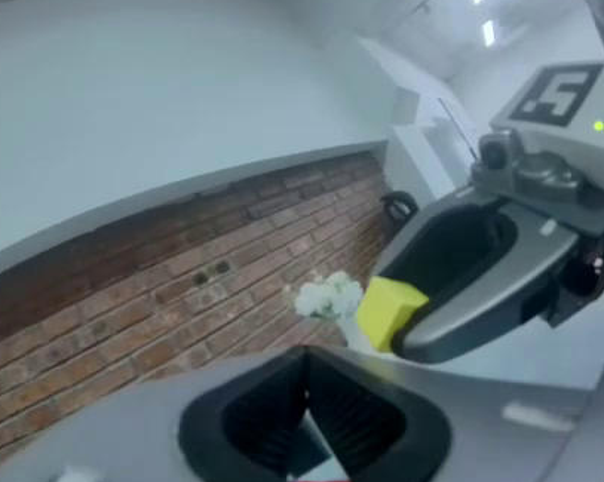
The spot at (402,76) vs the spot at (183,367): is the first one nearer the camera? True or false?
False.
I'm trying to figure out if the spot at (325,272) or the spot at (227,285) is closer to the camera. Which? Answer in a sentence.
It's the spot at (227,285).
Say the depth of the spot at (346,246). Tell me briefly.
90cm or so.
